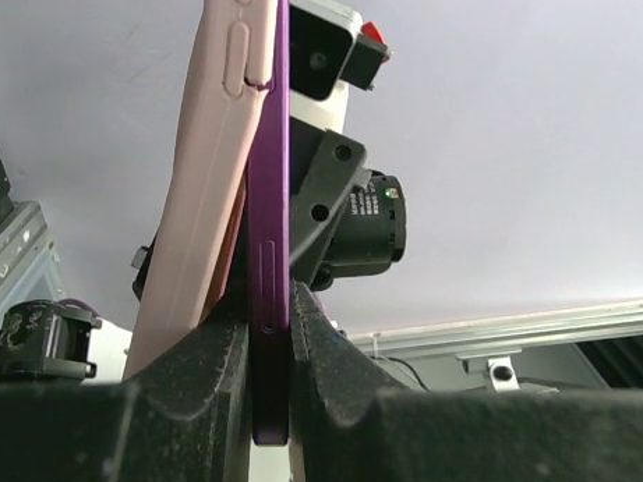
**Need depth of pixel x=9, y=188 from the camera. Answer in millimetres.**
About 650 millimetres from the camera.

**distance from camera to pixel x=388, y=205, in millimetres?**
335 millimetres, roughly.

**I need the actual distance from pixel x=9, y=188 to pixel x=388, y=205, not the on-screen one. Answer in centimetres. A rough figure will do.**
Looks like 54 centimetres.

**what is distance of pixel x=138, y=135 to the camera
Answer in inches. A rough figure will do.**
26 inches or so.

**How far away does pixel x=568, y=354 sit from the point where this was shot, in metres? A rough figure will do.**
Around 3.56 metres.

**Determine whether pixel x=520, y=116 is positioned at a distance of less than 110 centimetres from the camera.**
Yes.

